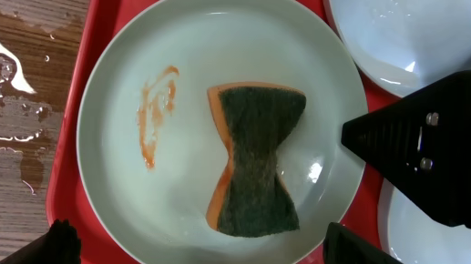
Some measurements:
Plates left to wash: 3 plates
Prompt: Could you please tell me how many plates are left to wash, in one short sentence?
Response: There are 3 plates left to wash.

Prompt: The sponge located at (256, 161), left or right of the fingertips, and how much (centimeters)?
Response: Approximately 3.1 centimeters to the right.

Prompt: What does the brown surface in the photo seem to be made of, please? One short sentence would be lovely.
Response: It seems to be made of wood.

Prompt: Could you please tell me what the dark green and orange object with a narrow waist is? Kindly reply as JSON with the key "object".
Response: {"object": "sponge"}

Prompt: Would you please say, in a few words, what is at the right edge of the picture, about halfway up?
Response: A black gripper finger

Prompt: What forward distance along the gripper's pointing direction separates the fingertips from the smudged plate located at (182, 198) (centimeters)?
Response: The smudged plate located at (182, 198): 8.8 centimeters.

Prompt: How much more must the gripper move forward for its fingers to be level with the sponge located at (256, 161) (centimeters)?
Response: Approximately 7.1 centimeters.

